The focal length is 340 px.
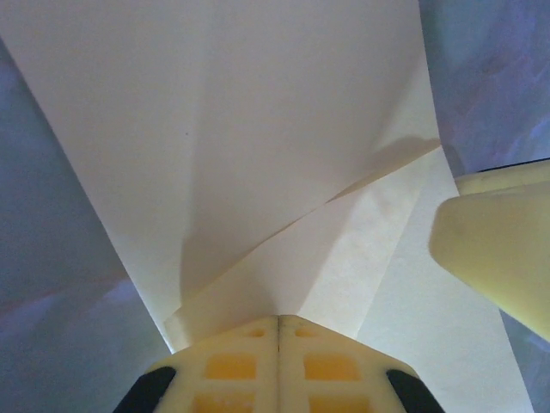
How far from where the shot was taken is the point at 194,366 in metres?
0.065

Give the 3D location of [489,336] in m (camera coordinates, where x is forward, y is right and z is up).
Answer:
(0.173, 0.111, -0.067)

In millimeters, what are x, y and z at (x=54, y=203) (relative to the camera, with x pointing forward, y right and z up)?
(60, -40, 1)

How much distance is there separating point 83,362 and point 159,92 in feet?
0.187

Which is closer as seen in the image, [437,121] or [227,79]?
[227,79]

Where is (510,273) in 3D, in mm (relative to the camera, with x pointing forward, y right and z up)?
(65, 46, -13)

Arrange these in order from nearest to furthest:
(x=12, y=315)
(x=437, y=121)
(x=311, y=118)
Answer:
(x=12, y=315) → (x=311, y=118) → (x=437, y=121)

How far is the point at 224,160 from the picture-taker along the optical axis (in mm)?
76

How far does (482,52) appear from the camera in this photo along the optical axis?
118 mm

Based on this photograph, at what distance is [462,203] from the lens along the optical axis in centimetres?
7.6

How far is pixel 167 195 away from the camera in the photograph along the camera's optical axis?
0.071 meters

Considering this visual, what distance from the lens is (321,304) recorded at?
102 millimetres

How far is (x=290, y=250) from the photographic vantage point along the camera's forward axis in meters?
0.091

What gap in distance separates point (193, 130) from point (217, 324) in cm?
4.8

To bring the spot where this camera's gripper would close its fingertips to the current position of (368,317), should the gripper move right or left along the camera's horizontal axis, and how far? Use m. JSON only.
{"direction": "right", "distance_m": 0.031}

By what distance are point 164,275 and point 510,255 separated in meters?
0.071

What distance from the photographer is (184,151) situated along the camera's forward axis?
7.1cm

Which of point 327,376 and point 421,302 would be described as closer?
point 327,376

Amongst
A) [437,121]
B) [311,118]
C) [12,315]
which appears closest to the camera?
[12,315]

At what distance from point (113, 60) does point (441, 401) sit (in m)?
0.189

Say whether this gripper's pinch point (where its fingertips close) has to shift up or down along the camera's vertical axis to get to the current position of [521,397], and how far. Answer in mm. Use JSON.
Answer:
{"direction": "down", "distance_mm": 97}

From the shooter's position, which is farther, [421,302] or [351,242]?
[421,302]

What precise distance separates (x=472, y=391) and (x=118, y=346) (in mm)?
185

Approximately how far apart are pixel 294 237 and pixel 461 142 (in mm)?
78

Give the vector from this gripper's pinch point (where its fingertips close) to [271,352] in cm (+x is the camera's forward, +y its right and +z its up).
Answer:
(-2.5, -0.2, -0.1)

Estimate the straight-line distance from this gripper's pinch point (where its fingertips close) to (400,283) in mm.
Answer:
50

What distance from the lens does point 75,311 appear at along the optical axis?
6.6cm
